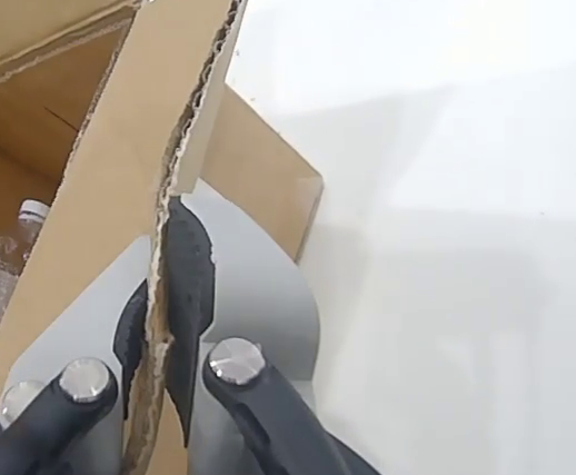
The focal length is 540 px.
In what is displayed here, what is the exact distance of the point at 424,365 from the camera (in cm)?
25.8

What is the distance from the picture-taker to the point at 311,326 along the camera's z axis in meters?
0.094

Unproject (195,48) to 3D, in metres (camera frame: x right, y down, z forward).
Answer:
(-0.027, -0.055, 0.152)

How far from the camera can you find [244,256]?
0.098m

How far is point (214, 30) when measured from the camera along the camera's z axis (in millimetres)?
147

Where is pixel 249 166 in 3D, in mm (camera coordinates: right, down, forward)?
(-19, -34, 255)

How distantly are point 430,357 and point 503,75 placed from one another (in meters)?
0.153

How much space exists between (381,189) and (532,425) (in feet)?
0.458

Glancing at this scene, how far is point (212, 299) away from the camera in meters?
0.089

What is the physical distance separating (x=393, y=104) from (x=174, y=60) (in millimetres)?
203

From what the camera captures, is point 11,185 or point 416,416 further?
point 11,185

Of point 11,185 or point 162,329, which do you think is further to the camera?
point 11,185

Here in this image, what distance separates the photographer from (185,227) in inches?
4.20

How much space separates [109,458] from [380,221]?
0.790 ft

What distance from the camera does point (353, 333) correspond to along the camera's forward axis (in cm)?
28.4

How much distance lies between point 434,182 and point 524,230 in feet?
0.173

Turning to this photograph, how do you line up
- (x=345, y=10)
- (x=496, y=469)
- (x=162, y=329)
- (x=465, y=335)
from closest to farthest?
(x=162, y=329)
(x=496, y=469)
(x=465, y=335)
(x=345, y=10)

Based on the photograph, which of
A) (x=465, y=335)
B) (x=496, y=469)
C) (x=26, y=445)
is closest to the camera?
(x=26, y=445)

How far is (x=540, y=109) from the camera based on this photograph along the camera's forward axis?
0.282m

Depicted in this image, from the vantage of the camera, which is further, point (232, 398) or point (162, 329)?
point (162, 329)

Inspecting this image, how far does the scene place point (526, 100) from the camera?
0.289 m

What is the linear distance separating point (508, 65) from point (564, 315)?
13.8 centimetres

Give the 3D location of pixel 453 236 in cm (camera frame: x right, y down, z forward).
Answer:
(7.8, -0.1, 27.8)
